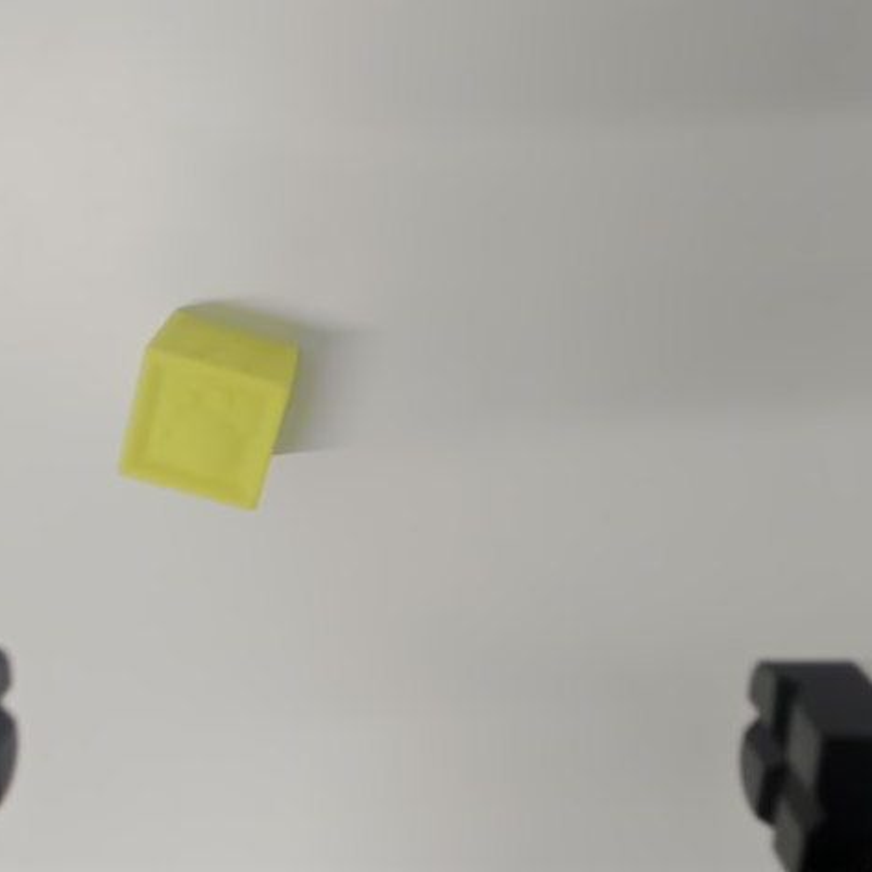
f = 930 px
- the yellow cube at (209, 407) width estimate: 5.3 centimetres
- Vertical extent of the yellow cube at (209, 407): 5.8 centimetres
